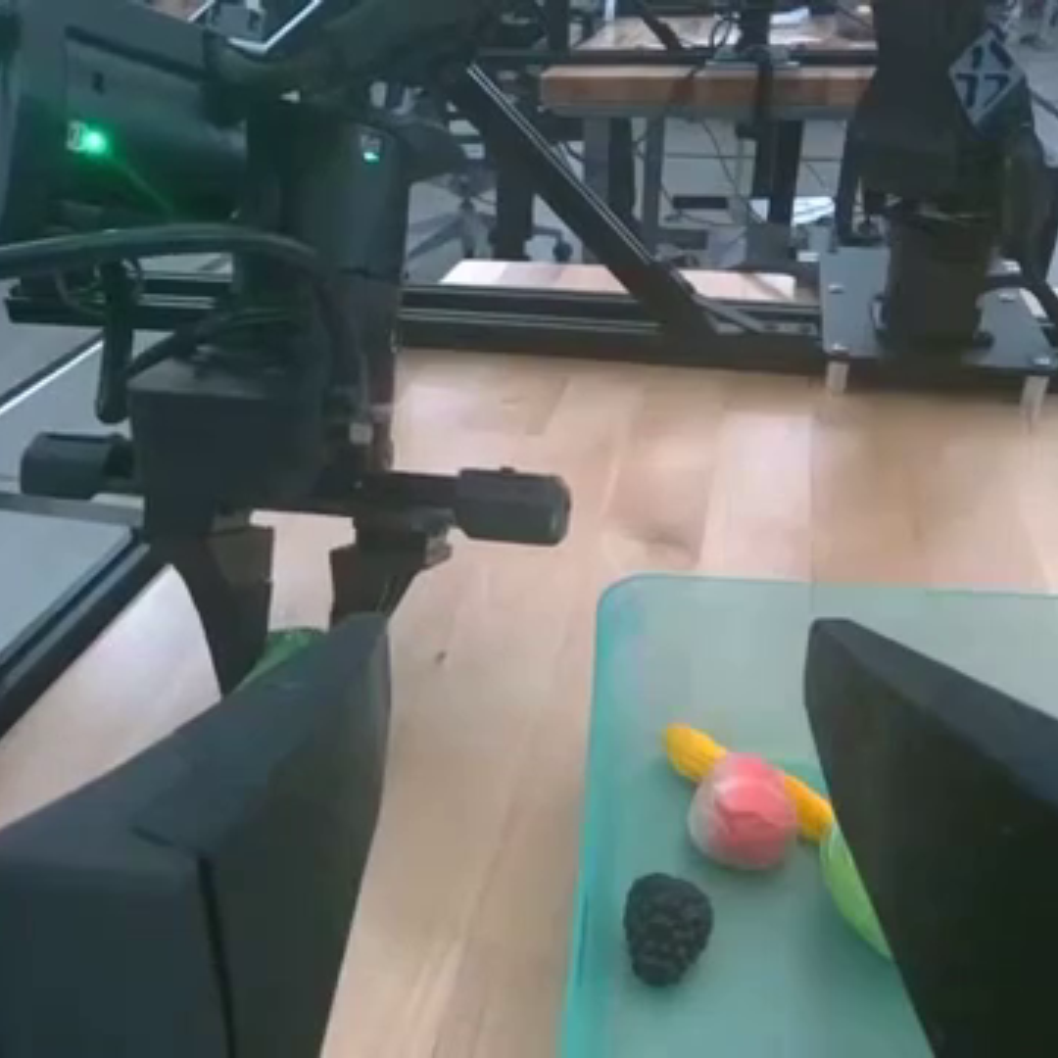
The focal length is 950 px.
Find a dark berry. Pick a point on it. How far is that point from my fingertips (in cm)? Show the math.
Where the fingertips would meet: at (592, 683), depth: about 10.9 cm
Dark berry: at (668, 906), depth: about 24.9 cm
Forward = object depth - fingertip depth = 24.9 - 10.9 = 14.0 cm
Right of the fingertips: about 3.4 cm
Down from the fingertips: about 8.2 cm
Distance = sqrt(forward^2 + right^2 + down^2) = sqrt(14.0^2 + 3.4^2 + 8.2^2) = 16.6 cm
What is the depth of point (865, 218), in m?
0.55
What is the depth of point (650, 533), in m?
0.44
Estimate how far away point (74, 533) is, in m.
2.06
